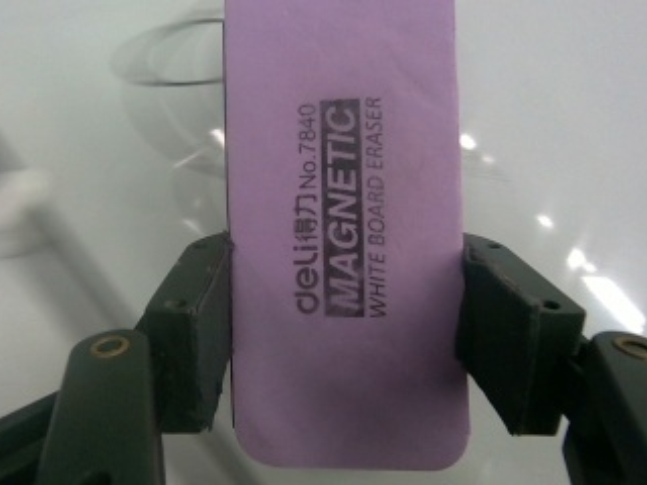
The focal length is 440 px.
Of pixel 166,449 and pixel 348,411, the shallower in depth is pixel 348,411.
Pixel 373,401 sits 0.094 m from the camera.
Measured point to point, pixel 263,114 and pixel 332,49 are 0.019 m apart.
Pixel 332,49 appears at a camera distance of 0.090 m.
